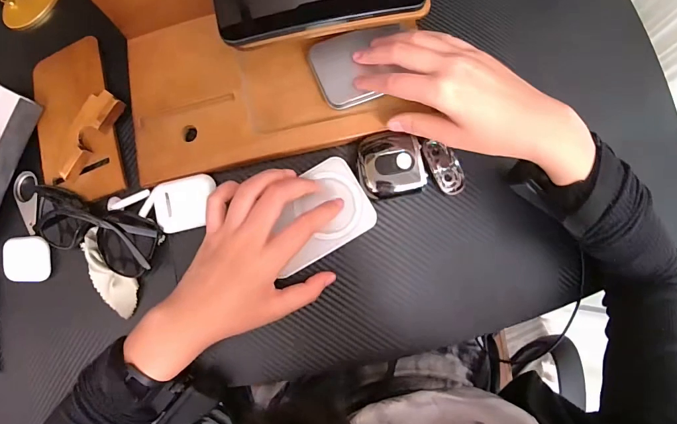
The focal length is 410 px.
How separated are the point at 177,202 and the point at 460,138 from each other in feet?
0.716

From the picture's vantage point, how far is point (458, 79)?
0.250m

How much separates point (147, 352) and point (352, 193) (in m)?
0.195

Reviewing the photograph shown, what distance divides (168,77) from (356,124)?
0.559ft

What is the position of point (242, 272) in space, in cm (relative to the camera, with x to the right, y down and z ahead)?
(-6.4, 4.1, 26.7)

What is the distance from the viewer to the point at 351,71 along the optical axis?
0.316 metres

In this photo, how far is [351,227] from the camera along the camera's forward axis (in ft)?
1.034

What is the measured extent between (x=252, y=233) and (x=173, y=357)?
0.109m

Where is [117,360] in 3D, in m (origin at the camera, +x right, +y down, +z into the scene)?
(-0.161, 0.116, 0.258)

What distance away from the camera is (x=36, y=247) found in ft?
0.983

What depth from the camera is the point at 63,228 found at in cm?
30.4

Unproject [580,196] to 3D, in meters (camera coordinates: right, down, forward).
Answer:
(0.177, -0.008, 0.256)

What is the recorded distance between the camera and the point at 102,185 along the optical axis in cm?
31.4

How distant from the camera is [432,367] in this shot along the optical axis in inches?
17.47

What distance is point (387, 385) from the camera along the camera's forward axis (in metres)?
0.413

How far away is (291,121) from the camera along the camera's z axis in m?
0.327
